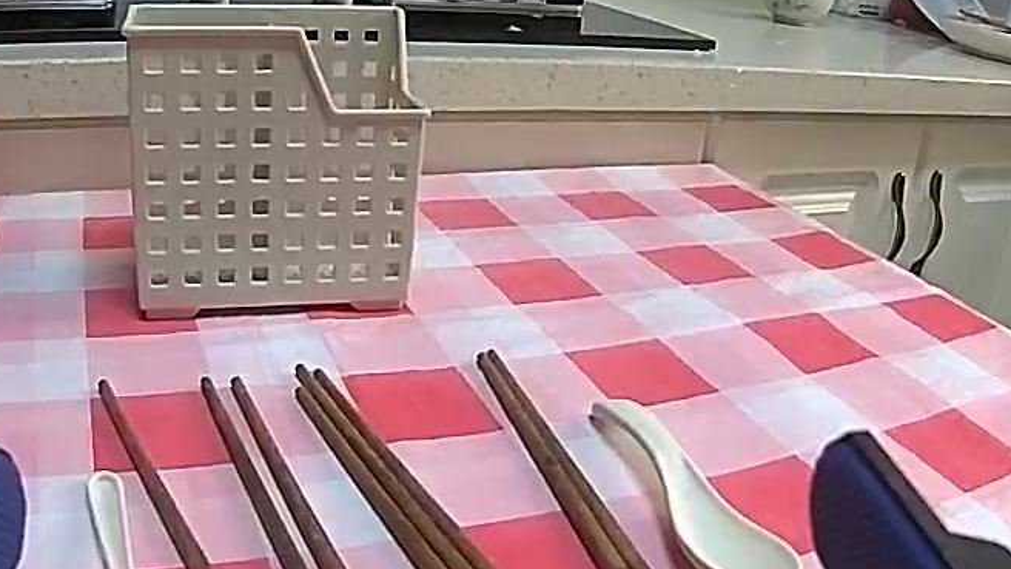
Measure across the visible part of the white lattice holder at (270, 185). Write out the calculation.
True size ≈ 14.2 cm
Edges: (129, 161), (424, 152)
Apparent size = √((424 - 129)² + (161 - 152)²) = 295 px
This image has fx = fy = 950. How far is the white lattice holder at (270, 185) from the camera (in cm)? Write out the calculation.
Distance = focal length · true size / apparent size = 950 · 14.2 / 295 = 45.7 cm
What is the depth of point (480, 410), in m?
0.404
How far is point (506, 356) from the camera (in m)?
0.450
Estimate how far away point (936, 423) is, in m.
0.398
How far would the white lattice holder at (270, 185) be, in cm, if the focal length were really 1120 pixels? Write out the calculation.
Distance = focal length · true size / apparent size = 1120 · 14.2 / 295 = 53.9 cm
